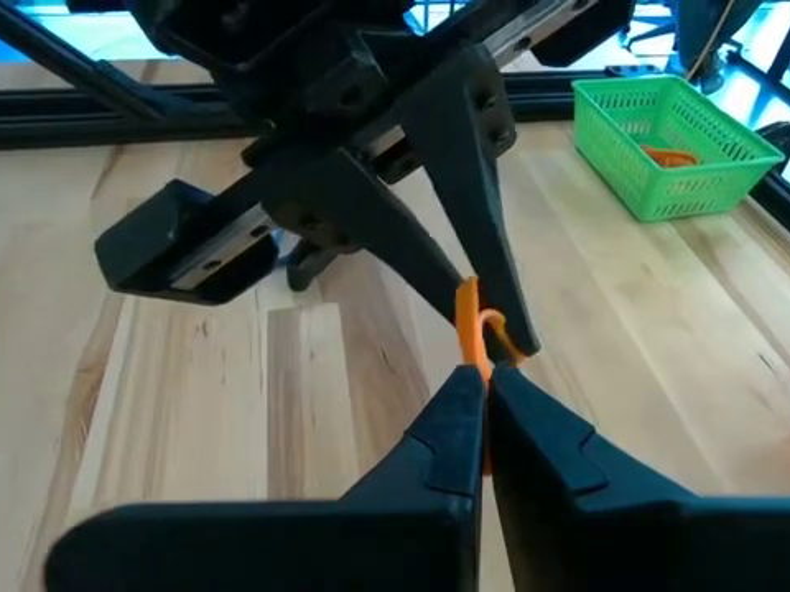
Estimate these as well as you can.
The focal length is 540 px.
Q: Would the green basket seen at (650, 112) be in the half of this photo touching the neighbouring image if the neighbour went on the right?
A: yes
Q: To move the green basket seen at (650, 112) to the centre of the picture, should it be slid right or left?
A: left
